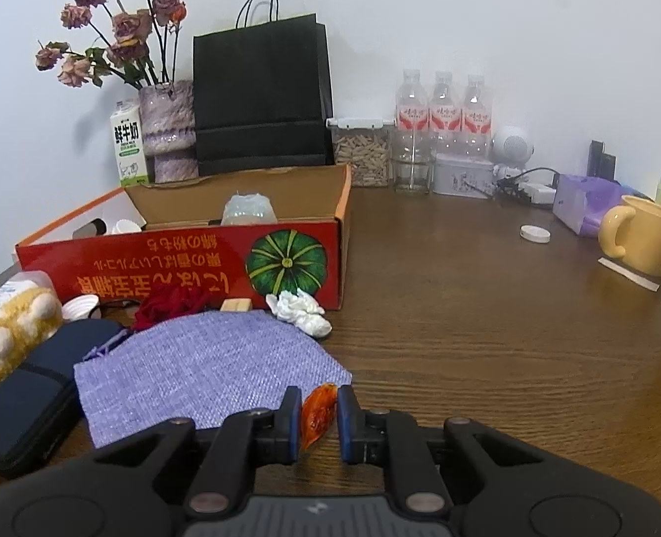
what depth is the dark blue case at column 22, row 406 at
149 millimetres
Given 270 millimetres, is the black paper bag at column 264, row 99 nearer the camera than that? (yes/no)
no
distance from camera to the purple woven pouch at column 210, row 371?
194 millimetres
Tell me the distance from the viewpoint to the crumpled white tissue at column 301, row 314.
241 millimetres
Is the milk carton at column 128, row 143 set back farther from the camera than the white cap at column 535, row 233? (yes/no)
yes
I need the actual distance from the crumpled white tissue at column 301, row 314 to the milk carton at column 128, row 143, not the on-screen one.
720 millimetres
